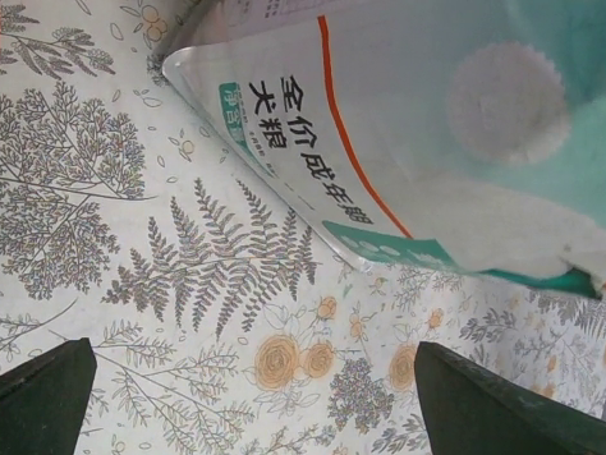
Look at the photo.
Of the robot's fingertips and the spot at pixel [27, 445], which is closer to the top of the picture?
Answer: the robot's fingertips
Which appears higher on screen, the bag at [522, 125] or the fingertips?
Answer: the bag at [522, 125]
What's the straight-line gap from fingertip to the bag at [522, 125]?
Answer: 0.119 meters
